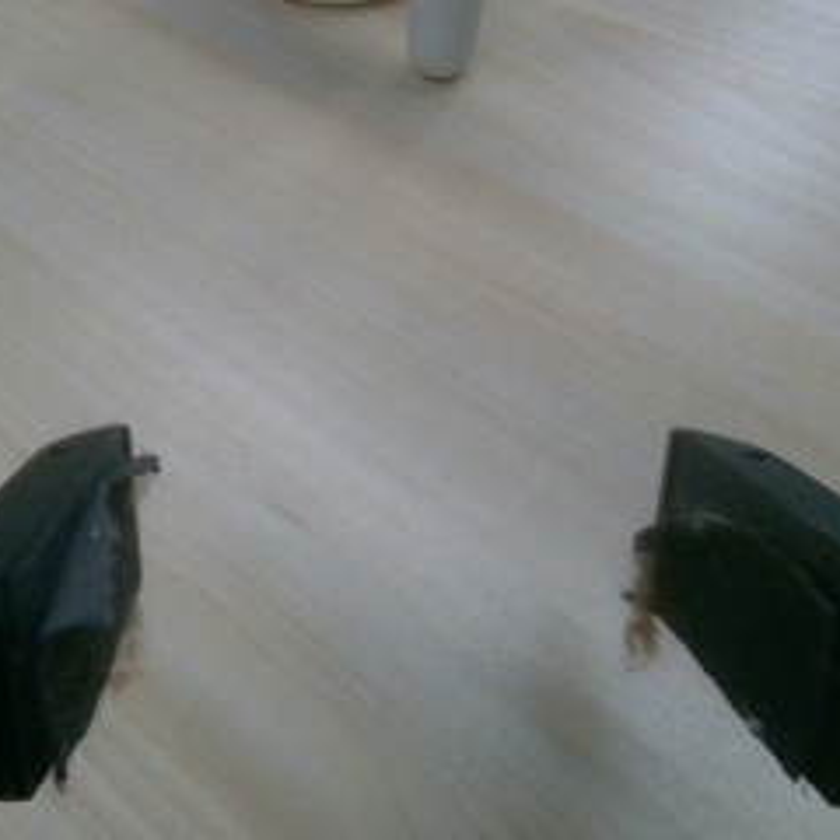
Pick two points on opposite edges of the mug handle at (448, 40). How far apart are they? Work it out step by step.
True size: about 1.7 cm
Edge pixels: (407, 40), (474, 40)
Size in the image = 474 - 407 = 67 px
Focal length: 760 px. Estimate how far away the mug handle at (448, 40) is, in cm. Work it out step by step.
Distance from the camera = focal length * true size / size in the image = 760 * 1.7 / 67 = 19.3 cm
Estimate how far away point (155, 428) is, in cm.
15.4
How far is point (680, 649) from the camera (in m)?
0.125
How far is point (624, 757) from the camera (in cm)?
11.8
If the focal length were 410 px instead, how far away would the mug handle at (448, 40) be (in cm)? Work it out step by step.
Distance from the camera = focal length * true size / size in the image = 410 * 1.7 / 67 = 10.4 cm
